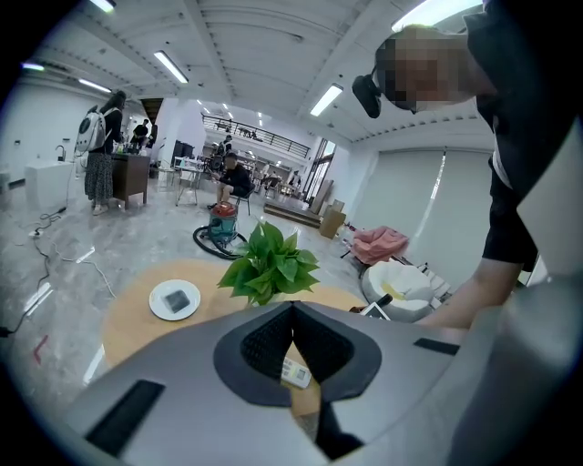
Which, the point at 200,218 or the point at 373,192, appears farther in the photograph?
the point at 373,192

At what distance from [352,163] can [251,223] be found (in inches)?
128.67

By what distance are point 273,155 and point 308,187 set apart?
7.232 feet

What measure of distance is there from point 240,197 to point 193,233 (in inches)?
46.28

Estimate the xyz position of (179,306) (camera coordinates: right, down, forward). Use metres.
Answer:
(-0.302, 0.199, 0.298)

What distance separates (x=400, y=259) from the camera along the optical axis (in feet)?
6.260

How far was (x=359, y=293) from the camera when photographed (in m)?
1.516

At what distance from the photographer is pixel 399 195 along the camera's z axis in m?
2.184

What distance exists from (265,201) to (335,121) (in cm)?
283.4

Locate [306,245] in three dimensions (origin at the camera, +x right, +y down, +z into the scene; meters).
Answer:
(0.305, 0.188, 2.389)

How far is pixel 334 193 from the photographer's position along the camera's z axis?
4.179 meters

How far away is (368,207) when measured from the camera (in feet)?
9.558

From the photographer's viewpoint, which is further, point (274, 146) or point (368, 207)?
point (274, 146)

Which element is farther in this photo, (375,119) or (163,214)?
(375,119)

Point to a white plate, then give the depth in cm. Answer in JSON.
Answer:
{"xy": [174, 299], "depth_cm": 29.9}

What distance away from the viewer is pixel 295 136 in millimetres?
5412

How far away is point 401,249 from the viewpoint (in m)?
1.847

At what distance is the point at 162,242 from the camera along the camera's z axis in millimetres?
1086
